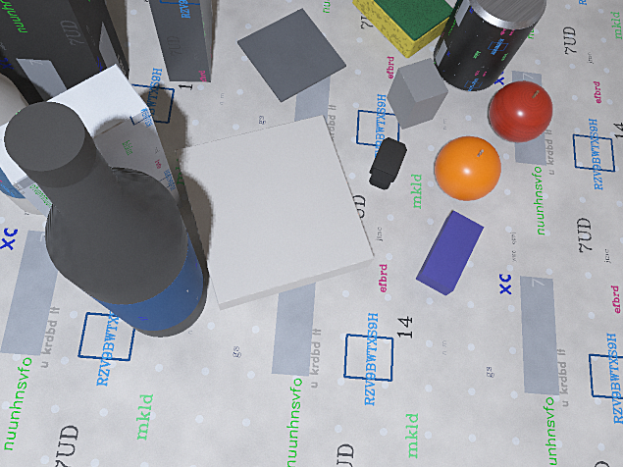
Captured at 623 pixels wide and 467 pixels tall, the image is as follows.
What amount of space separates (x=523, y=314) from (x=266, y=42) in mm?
369

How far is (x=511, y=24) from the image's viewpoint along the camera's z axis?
0.503 meters

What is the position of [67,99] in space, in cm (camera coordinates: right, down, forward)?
(-15.2, -8.3, 36.5)

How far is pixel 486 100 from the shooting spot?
604mm

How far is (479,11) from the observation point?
1.657ft

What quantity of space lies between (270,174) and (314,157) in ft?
0.144

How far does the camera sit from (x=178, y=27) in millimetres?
500

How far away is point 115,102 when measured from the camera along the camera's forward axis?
0.367 m

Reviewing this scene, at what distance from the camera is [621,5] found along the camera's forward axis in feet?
2.163

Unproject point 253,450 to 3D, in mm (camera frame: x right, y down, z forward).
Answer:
(-48, 180, 481)

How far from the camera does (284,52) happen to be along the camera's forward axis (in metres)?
0.596

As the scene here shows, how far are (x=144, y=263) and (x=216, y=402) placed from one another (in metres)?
0.212

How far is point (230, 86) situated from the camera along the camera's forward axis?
1.910 ft
